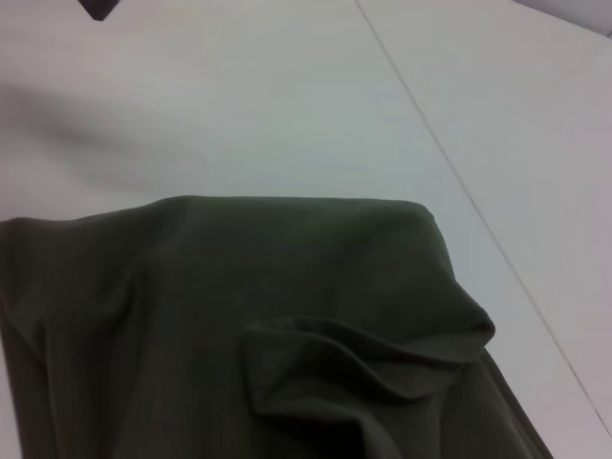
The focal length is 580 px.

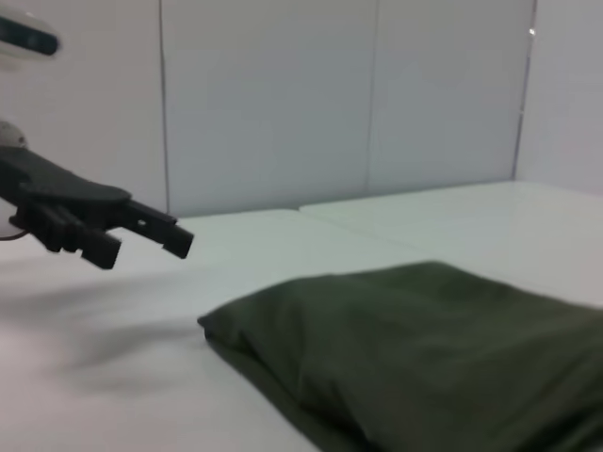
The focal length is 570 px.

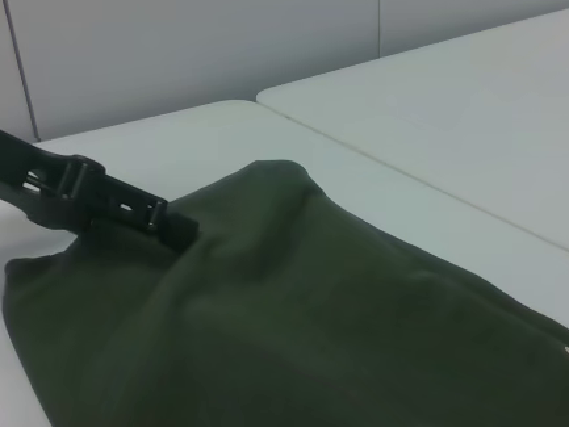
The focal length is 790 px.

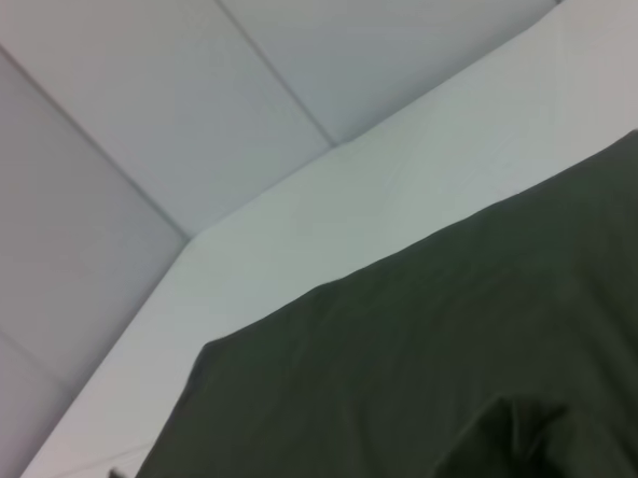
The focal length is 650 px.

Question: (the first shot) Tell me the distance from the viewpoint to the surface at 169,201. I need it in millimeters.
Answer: 300

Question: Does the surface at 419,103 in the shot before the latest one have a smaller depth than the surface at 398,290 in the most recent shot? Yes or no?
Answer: no

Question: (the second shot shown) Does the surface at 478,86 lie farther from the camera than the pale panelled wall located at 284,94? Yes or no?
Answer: yes

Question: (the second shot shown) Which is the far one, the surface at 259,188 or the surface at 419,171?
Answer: surface at 419,171

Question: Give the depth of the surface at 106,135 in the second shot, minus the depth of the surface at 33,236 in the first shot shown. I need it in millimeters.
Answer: 549

